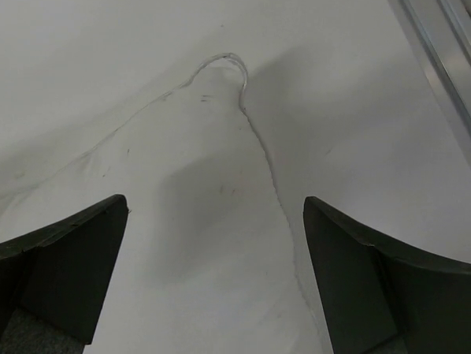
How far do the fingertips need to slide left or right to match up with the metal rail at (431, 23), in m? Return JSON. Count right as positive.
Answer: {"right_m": 0.201}
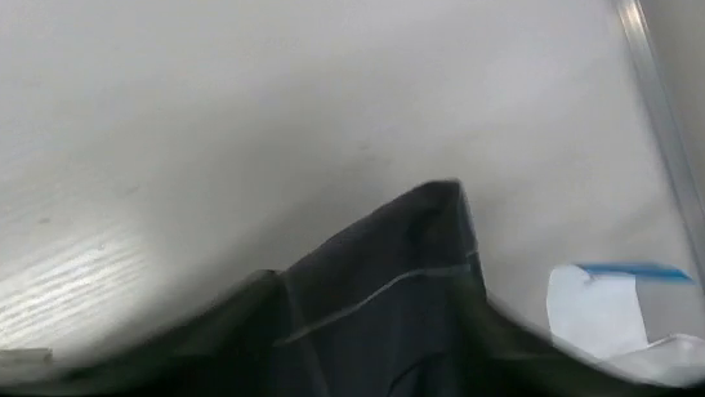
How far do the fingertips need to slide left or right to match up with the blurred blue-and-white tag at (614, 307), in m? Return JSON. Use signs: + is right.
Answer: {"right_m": 0.229}
